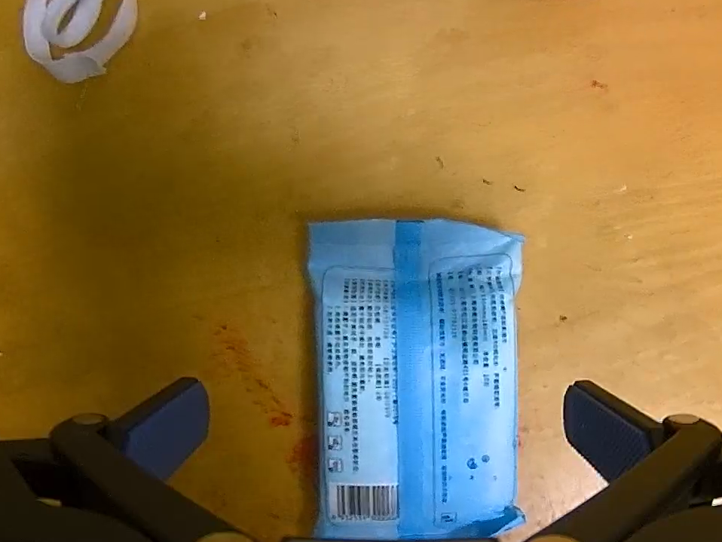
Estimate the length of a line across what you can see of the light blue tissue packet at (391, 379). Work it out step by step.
Physical size ~ 7.1 cm
Edges: (318, 379), (518, 379)
Apparent size = 518 - 318 = 200 px
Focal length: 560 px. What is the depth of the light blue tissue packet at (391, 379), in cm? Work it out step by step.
Distance = focal length * physical size / apparent size = 560 * 7.1 / 200 = 19.9 cm
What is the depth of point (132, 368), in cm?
20.7
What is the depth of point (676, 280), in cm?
21.2
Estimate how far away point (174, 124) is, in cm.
22.3
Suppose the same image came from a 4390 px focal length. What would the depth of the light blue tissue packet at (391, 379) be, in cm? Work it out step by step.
Distance = focal length * physical size / apparent size = 4390 * 7.1 / 200 = 155.8 cm
